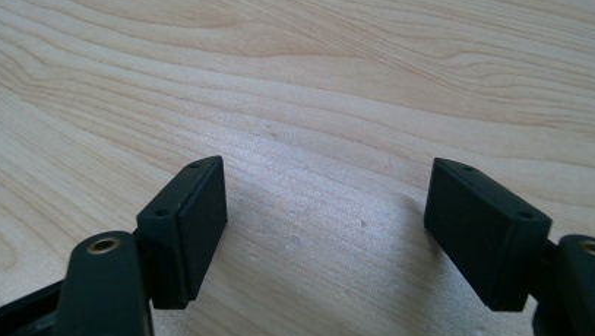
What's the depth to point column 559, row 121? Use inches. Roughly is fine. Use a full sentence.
Point column 559, row 121 appears at a camera distance of 5 in.
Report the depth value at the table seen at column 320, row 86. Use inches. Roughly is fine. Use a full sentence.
The table seen at column 320, row 86 has a depth from the camera of 5 in.
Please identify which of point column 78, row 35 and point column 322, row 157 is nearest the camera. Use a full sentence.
For point column 78, row 35 versus point column 322, row 157, closer to the camera is point column 322, row 157.
